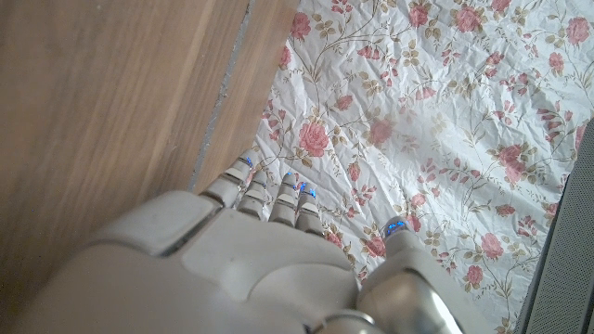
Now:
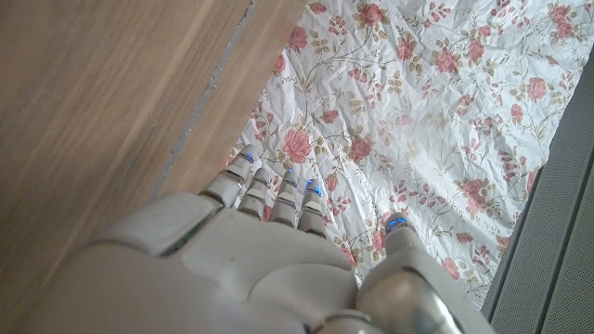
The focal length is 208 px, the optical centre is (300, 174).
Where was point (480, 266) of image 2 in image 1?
[526, 238]
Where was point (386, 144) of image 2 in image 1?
[408, 122]
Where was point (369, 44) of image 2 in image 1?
[378, 17]
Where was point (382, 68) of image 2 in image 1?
[395, 40]
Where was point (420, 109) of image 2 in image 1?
[443, 78]
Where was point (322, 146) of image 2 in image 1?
[339, 135]
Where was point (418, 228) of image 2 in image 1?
[451, 208]
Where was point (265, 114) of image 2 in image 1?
[277, 112]
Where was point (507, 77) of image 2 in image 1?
[541, 23]
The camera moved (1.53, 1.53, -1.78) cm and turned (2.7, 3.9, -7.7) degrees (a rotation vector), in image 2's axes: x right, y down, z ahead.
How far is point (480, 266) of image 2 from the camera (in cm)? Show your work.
Same point in image 1: (526, 238)
Lens distortion: small, but non-square pixels can throw off triangulation
Depth ≈ 60.6 cm
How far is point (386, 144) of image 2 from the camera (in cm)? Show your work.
Same point in image 1: (408, 122)
Lens distortion: small
Without the rotation = (408, 122) rotated by (-2.7, -3.9, 7.7) degrees = (395, 147)
Disparity in x = 395 - 386 = 9 px, too small to triangulate
Depth ≈ 57.0 cm
